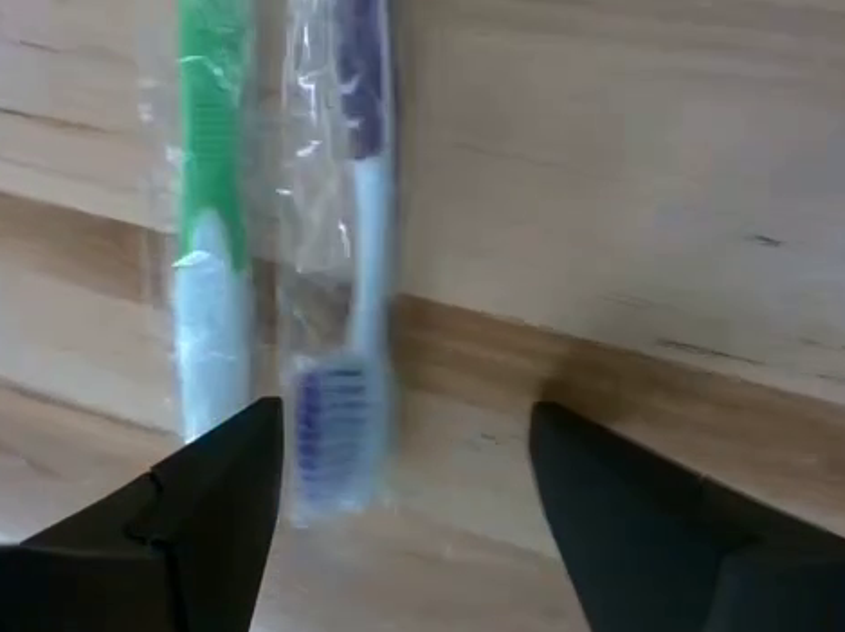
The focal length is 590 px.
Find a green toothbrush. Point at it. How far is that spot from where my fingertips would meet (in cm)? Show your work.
Where the fingertips would meet: at (423, 429), depth: about 11.0 cm
Green toothbrush: at (211, 270), depth: about 11.2 cm
Forward = object depth - fingertip depth = 11.2 - 11.0 = 0.2 cm
Right of the fingertips: about -4.0 cm
Down from the fingertips: about -3.0 cm
Distance = sqrt(forward^2 + right^2 + down^2) = sqrt(0.2^2 + (-4.0)^2 + (-3.0)^2) = 5.0 cm
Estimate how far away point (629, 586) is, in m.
0.076
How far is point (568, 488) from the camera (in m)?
0.092
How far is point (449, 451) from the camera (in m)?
0.117
